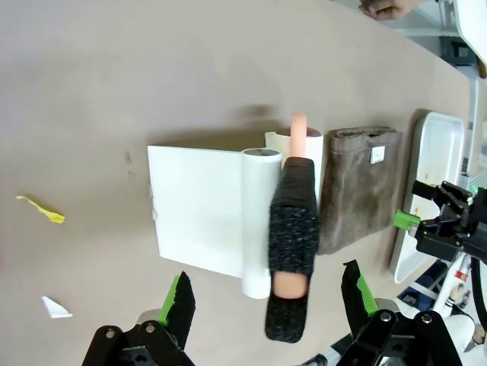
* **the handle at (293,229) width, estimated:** 2.0 cm
